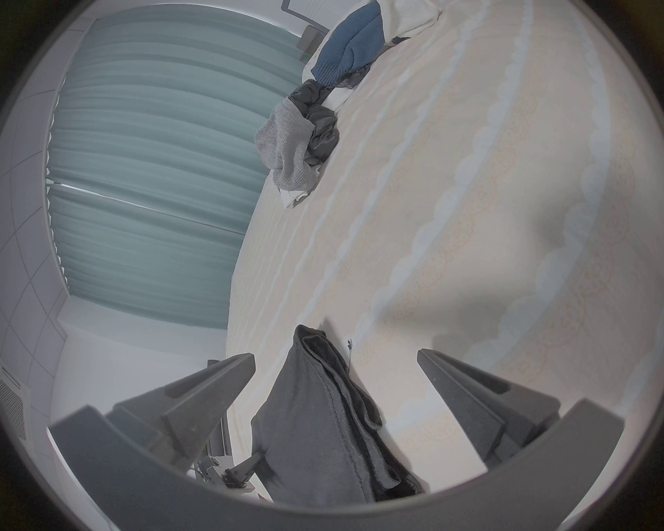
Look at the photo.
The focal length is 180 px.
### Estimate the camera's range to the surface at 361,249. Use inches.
7 in from the camera.

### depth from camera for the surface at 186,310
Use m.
Around 1.84 m.

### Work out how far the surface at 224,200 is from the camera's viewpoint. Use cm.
I'd estimate 131 cm.

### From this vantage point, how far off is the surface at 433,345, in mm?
Somewhere near 95 mm.

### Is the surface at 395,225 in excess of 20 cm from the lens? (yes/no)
No

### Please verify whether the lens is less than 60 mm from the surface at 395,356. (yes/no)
No

